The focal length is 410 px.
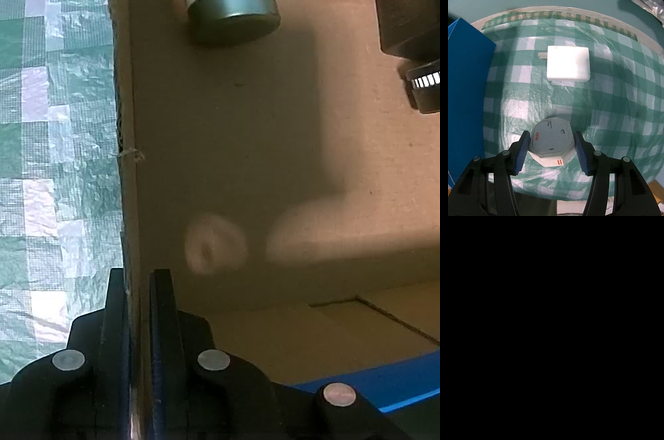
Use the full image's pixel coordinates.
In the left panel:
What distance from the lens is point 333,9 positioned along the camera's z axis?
21.2 cm

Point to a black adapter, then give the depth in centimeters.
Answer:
[435, 9], 16.5 centimeters

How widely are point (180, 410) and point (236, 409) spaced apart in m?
0.011

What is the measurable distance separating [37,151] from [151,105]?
6.3cm

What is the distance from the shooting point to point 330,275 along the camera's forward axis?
22.6 cm

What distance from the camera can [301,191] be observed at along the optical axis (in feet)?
0.712

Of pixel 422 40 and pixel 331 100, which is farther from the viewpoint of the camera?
pixel 331 100

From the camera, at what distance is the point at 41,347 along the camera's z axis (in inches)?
7.83

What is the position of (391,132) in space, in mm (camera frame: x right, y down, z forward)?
(105, -49, 227)

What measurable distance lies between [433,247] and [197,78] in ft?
0.601

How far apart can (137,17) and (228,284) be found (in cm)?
14.7

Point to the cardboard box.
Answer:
[132,99]

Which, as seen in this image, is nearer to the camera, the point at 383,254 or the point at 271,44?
the point at 271,44

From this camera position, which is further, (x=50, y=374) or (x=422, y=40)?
(x=422, y=40)

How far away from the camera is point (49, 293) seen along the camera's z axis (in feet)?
0.646

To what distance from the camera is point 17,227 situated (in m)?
0.190

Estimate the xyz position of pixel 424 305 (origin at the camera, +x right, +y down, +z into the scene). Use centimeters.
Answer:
(11.4, 4.8, 20.3)

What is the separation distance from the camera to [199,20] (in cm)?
16.8

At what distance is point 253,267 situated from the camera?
0.707 ft
